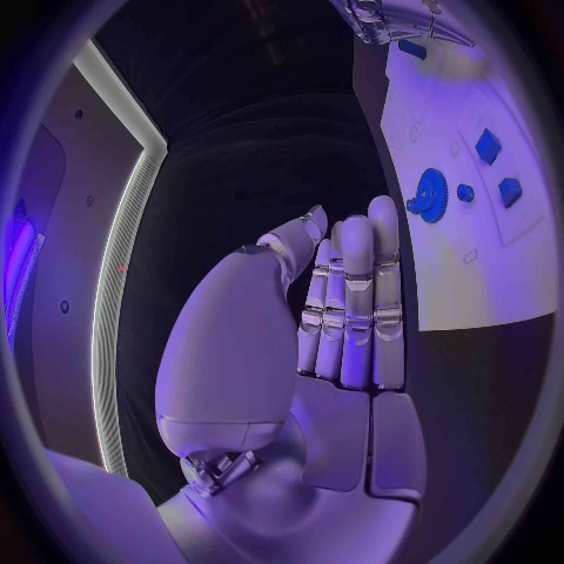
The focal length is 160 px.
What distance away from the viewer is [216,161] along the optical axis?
0.798m

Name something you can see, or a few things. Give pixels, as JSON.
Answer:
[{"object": "gear", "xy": [427, 194]}]

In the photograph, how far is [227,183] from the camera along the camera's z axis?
72.9 cm

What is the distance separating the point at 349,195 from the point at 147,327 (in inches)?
48.44

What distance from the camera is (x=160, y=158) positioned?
3.559 ft

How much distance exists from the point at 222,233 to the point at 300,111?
0.699m

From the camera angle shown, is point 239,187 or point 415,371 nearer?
point 415,371

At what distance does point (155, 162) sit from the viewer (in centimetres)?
106.2

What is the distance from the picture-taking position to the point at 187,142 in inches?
38.89

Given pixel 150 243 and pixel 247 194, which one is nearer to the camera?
pixel 247 194

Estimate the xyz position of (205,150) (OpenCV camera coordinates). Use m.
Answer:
(-0.547, -0.711, 0.866)

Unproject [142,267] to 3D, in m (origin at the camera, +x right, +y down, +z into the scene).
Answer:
(-1.018, -0.082, 0.865)

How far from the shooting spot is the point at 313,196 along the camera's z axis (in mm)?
586

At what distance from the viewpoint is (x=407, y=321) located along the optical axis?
24.6 centimetres

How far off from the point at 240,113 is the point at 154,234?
0.902m

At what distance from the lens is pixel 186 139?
1012mm

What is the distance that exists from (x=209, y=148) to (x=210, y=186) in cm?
31.5
